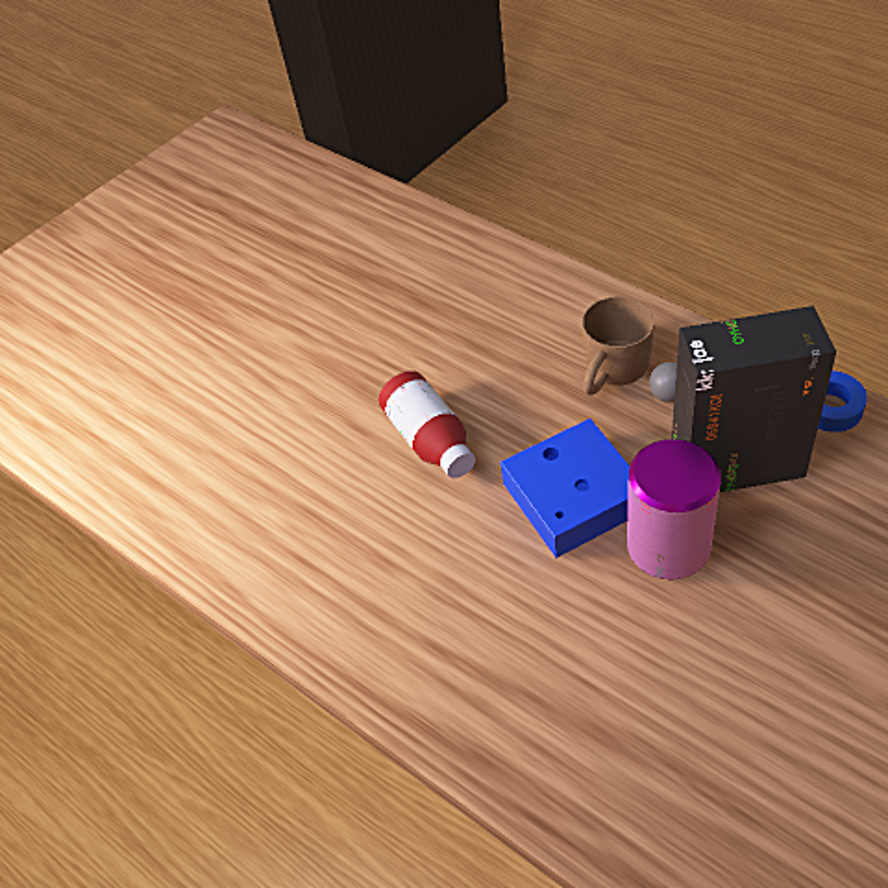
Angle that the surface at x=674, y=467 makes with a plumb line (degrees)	90
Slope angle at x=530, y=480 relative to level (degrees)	1
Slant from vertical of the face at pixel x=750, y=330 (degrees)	90
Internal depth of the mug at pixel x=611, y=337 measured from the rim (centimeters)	5.7
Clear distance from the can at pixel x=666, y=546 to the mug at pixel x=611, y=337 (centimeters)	13.4
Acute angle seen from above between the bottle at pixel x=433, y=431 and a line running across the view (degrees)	59
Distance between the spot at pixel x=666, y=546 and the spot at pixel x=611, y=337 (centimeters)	29.6
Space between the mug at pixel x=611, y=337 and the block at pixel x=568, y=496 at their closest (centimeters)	3.5
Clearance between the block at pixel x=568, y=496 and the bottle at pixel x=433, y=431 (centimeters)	2.7
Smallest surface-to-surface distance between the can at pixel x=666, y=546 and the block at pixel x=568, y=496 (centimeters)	0.5
